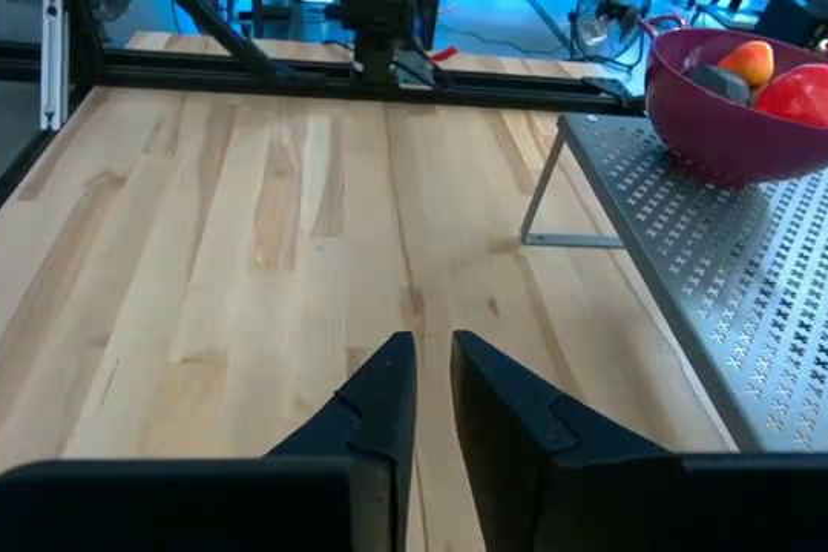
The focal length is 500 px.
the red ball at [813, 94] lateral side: right
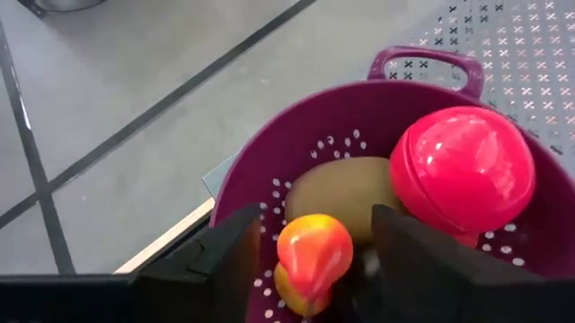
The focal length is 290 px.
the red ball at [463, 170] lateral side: right
